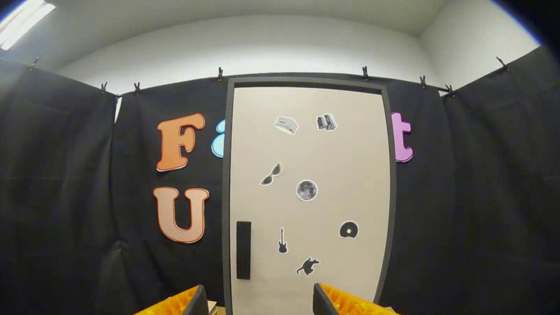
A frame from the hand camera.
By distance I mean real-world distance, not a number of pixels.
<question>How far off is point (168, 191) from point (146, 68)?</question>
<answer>About 38.6 in</answer>
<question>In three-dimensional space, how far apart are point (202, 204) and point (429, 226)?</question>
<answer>About 44.3 in</answer>
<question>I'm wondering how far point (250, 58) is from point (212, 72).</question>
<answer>About 9.3 in</answer>
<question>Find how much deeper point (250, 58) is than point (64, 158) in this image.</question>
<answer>About 19.6 in</answer>
